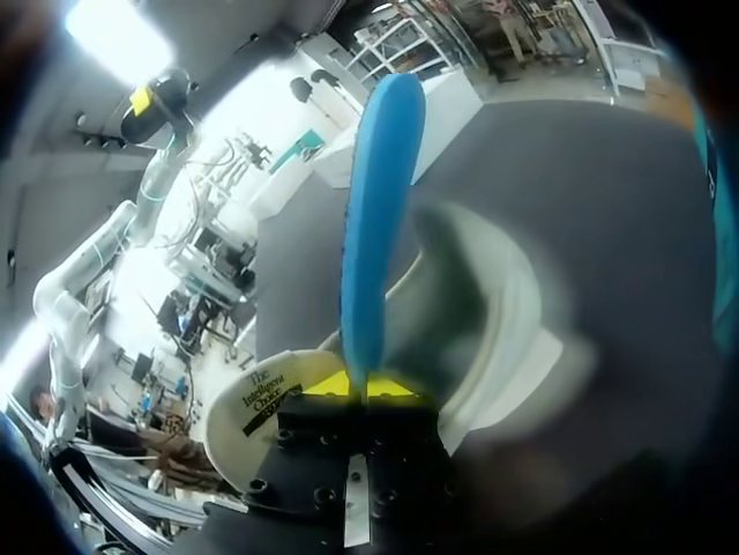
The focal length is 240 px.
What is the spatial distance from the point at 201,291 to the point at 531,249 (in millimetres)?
2364

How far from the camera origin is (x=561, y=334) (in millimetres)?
121

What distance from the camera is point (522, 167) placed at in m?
0.222

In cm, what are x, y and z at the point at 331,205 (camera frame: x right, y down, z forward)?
(-7.5, -18.5, 58.1)

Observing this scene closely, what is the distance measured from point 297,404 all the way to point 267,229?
1107mm

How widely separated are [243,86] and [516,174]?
4816mm

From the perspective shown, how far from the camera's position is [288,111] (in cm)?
348.8

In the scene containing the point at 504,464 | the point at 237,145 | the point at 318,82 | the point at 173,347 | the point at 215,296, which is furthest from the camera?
the point at 173,347

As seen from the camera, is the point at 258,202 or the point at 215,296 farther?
the point at 215,296

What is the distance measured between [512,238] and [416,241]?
0.391 ft

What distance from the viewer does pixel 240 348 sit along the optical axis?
185.1cm

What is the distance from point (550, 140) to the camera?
0.204 metres

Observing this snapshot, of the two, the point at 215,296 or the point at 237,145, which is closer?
the point at 237,145

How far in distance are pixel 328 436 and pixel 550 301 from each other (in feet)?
0.556

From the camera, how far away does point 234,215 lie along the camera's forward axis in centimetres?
353.8

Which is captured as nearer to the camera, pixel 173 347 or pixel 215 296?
pixel 215 296

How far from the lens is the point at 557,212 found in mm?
166

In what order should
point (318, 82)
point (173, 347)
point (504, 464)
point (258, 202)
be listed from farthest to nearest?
point (173, 347), point (318, 82), point (258, 202), point (504, 464)

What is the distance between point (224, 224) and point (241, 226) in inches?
11.97

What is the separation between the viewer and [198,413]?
259.6 cm

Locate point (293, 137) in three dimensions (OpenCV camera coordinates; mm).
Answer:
(-1227, -2575, 3730)

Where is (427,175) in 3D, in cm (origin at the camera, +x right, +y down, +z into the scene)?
(10.5, -16.8, 35.5)

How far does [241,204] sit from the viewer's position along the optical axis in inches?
139.18
